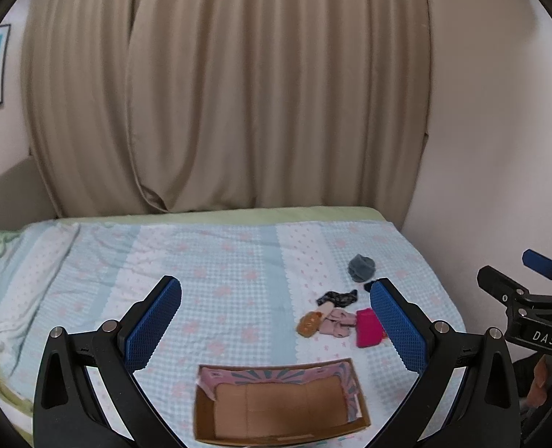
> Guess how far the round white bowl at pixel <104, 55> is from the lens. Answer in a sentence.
There isn't a round white bowl in this view.
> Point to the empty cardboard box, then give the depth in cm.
<280, 404>, 35 cm
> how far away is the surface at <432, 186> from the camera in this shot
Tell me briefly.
Estimated at 79 cm.
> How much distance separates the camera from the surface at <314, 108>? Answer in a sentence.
The camera is 82 cm from the surface at <314, 108>.
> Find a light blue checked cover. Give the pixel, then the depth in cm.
<222, 269>, 67 cm
